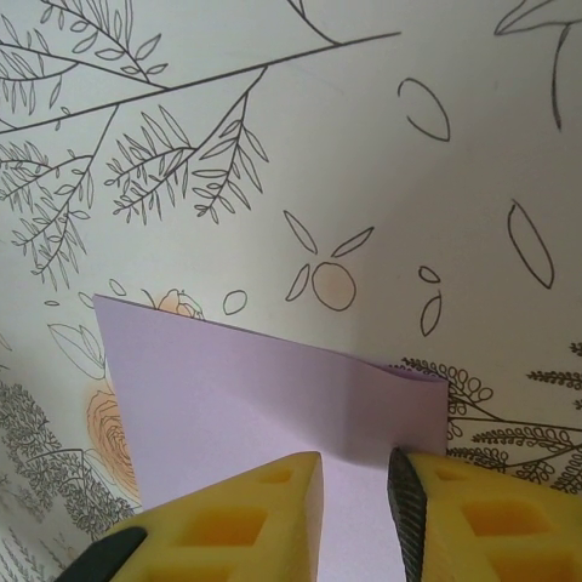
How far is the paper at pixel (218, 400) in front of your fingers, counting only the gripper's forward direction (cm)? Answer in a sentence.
Projected onto the approach axis, the distance from the fingertips to the paper at pixel (218, 400) comes to 2.2 centimetres.
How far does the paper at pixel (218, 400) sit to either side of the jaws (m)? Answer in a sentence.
The horizontal offset in the image from the tool tip to the paper at pixel (218, 400) is 0.035 metres to the left.
